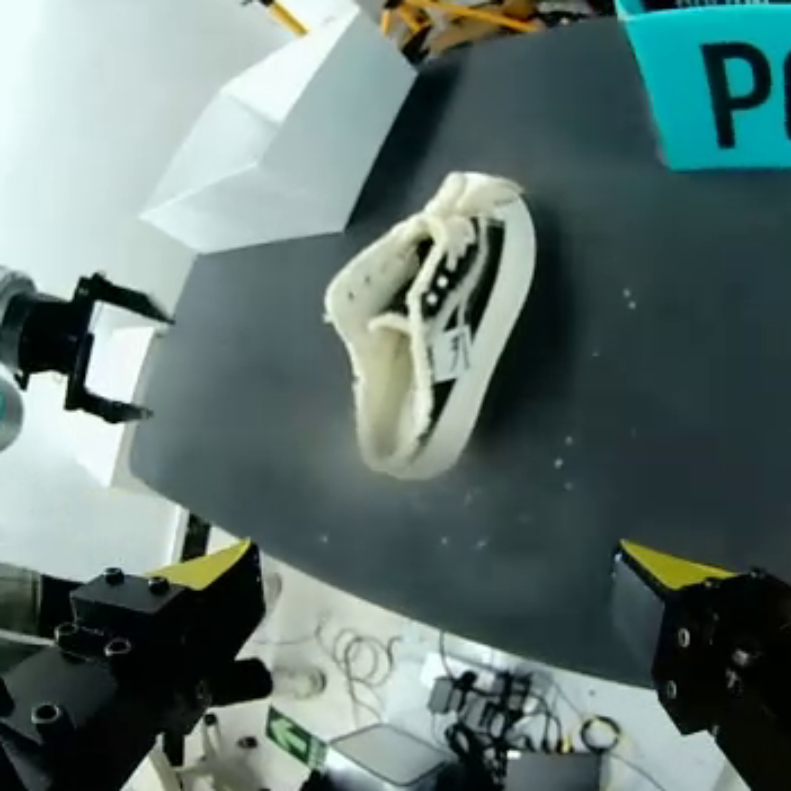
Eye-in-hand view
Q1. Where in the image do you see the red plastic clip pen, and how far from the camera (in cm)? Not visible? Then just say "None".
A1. None

